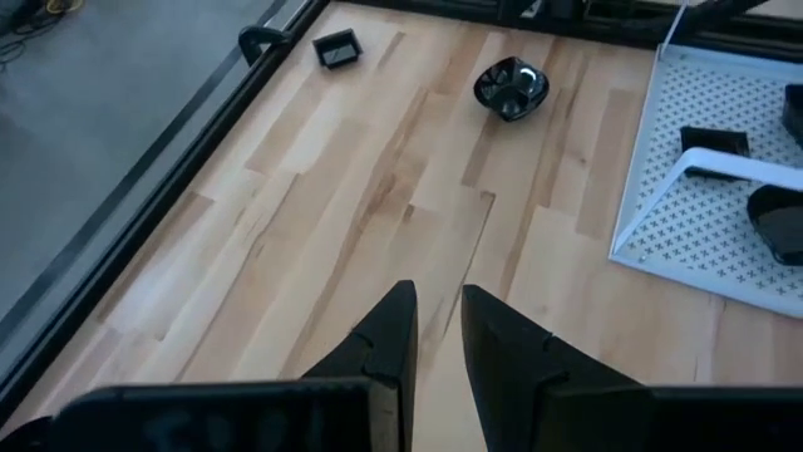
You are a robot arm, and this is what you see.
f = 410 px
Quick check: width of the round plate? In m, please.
about 0.079 m
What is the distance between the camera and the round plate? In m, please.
about 0.487 m
